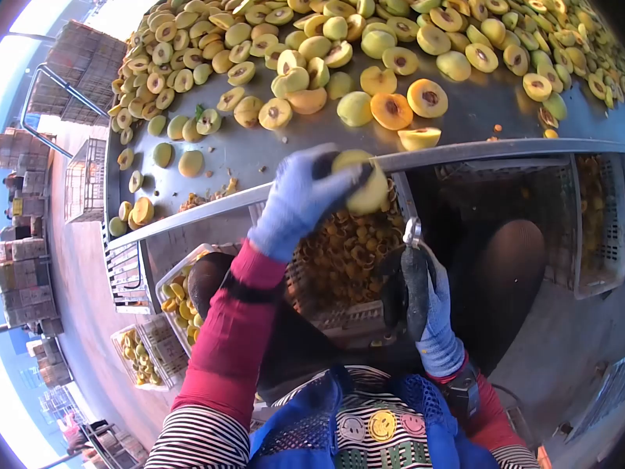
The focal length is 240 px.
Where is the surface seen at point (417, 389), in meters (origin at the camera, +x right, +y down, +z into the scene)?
(0.131, 0.190, 0.229)

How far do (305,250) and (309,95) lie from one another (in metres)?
0.455

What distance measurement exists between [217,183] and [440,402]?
19.37 inches

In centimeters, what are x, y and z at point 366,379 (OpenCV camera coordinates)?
(7.9, 21.0, 29.6)

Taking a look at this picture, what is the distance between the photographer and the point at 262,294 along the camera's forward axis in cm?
26.6

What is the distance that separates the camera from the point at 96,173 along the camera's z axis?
715 millimetres

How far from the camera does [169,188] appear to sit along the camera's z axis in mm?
476

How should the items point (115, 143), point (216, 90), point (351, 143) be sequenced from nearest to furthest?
point (351, 143)
point (216, 90)
point (115, 143)

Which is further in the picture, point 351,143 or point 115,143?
point 115,143

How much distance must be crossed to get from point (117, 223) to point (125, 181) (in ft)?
0.472

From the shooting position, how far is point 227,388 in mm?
218

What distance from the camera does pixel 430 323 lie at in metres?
0.210

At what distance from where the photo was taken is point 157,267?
3.491 ft

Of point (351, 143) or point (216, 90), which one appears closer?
point (351, 143)

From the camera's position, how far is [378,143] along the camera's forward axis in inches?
13.36

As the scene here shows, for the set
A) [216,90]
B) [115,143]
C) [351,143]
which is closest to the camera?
[351,143]

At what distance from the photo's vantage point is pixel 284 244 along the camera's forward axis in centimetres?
23.2

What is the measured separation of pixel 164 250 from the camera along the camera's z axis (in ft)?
3.431

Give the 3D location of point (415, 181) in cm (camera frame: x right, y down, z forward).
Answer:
(27.9, -14.6, 60.1)

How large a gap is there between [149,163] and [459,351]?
2.479 ft

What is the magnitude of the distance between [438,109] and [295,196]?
0.255 metres

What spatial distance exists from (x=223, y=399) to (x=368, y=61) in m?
0.572
